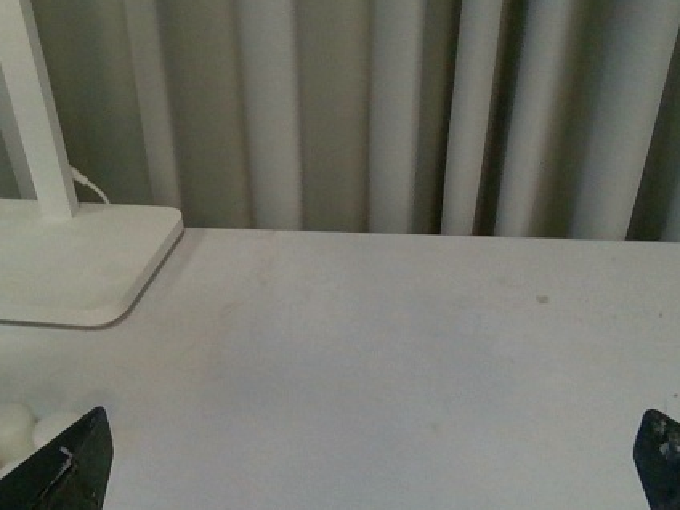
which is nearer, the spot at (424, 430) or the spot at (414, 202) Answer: the spot at (424, 430)
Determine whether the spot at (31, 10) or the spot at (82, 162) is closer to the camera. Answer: the spot at (31, 10)
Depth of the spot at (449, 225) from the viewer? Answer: approx. 555 millimeters
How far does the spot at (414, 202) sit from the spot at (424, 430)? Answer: approx. 271 millimeters
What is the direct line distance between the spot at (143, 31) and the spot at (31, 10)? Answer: approx. 88 millimeters
